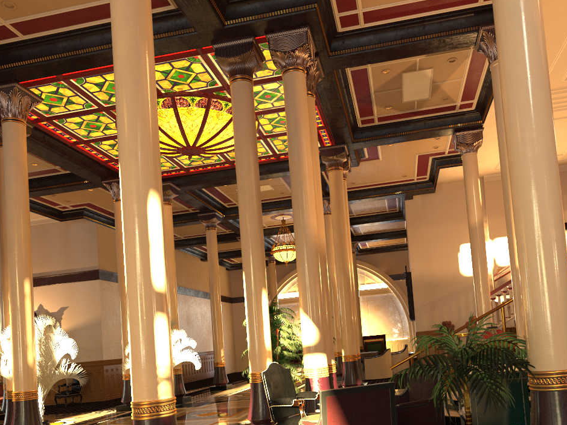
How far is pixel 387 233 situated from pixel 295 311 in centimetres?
780

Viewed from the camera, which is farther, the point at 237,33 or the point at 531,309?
the point at 237,33

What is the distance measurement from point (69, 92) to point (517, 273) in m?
8.41

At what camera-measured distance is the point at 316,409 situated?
7042 millimetres

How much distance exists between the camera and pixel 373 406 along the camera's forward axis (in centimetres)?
388

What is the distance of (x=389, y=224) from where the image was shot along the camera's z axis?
2340 centimetres

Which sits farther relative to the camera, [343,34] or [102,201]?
[102,201]

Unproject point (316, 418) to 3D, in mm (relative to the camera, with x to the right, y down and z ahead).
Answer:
(340, 1965, 4801)

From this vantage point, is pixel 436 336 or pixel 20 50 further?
pixel 436 336

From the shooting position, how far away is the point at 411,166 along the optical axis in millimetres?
15801

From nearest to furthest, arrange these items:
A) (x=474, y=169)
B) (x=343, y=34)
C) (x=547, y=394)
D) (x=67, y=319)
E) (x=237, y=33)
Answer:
(x=547, y=394)
(x=237, y=33)
(x=343, y=34)
(x=474, y=169)
(x=67, y=319)

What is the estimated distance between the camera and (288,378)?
6.12 meters

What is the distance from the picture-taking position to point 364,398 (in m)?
3.87

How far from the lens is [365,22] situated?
349 inches

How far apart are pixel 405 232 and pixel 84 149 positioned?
15820mm

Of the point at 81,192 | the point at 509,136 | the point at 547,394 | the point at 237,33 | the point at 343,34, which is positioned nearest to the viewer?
the point at 547,394

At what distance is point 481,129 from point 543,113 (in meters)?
8.95

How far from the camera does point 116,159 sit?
44.5 feet

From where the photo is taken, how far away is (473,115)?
1230 cm

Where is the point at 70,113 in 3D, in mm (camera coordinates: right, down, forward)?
(-4174, -1859, 11105)

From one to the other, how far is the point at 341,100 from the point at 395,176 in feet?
21.1

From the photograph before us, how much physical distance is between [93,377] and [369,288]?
16236 millimetres

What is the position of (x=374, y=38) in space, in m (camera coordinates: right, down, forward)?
(1.44, -2.74, 9.04)
